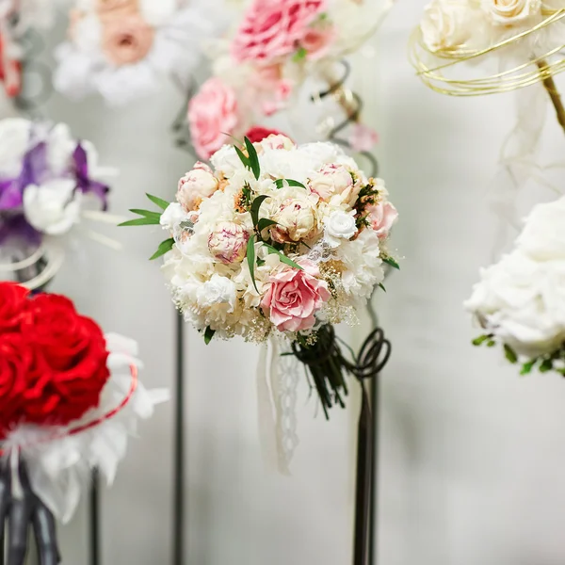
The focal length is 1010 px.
Input: Depth to the white lace ribbon at (x=278, y=404), please. [centimetres] Roughly is fine. Digits only.
Output: 112
Input: The pink flower at (x=212, y=117) — how wide is it in reality? [centimetres] Roughly is fine. Digits only.
Output: 6
Input: Please tell me how long the pink flower at (x=212, y=117) is. [centimetres] Roughly is fine. Digits only.
Output: 10
Input: Actual length of the white lace ribbon at (x=278, y=404), please. [centimetres] Roughly is fine. Digits only.
Output: 15
